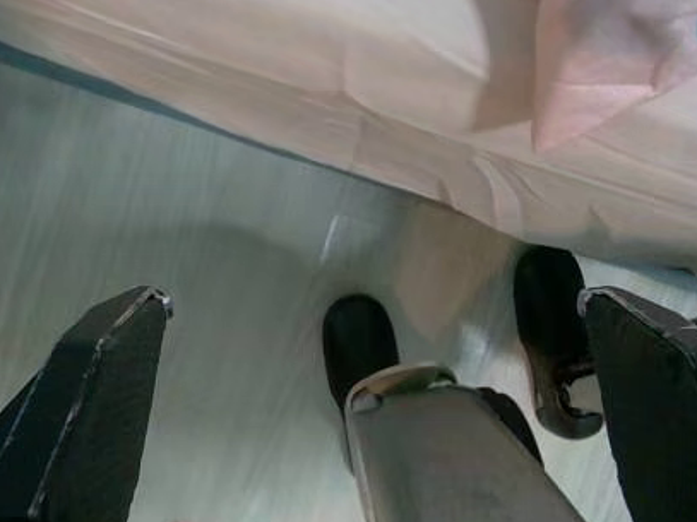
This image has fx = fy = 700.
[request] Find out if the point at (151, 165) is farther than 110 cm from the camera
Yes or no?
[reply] No
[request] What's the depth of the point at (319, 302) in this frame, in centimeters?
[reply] 67.9 cm
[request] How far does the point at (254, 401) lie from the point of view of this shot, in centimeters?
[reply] 68.3 cm
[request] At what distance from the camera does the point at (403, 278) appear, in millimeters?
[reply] 686 mm
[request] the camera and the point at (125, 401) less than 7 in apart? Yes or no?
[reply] Yes
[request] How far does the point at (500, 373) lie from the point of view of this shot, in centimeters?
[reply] 71.3 cm
